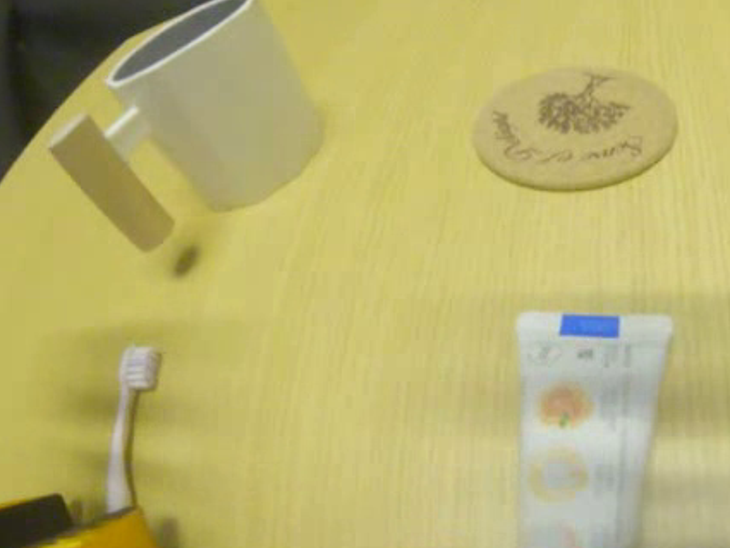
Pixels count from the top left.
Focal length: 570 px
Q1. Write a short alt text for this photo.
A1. A mug, a round coaster, a toothbrush and a white tube sit spread out on a light wooden table.

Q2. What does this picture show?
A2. It shows a tabletop with a pale wood grain, holding a white mug with a wooden handle grip, a coaster with a tree design, a white toothbrush and a squeeze tube with a blue mark at its end.

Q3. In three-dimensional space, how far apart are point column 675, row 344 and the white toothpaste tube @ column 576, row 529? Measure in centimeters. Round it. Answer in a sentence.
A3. My estimate is 8 cm.

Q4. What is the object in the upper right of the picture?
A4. A round coaster

